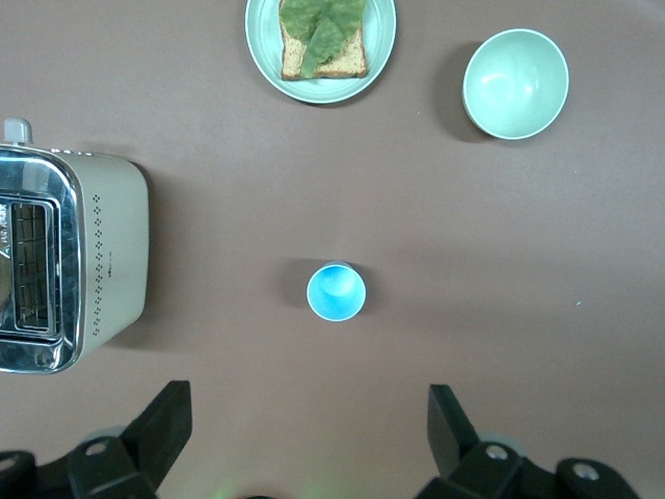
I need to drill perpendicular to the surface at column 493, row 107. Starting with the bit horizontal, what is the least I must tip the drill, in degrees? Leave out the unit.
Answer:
82
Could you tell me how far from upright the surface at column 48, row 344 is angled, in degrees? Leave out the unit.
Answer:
86
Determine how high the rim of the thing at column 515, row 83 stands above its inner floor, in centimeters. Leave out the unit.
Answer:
3.3
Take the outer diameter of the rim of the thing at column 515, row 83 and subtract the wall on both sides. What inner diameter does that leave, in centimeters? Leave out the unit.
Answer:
12.7
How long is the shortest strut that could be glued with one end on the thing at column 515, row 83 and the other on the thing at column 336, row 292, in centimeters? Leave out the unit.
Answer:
26.2
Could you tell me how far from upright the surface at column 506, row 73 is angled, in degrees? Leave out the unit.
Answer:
78
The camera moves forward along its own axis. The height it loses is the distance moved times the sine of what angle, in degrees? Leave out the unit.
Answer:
80
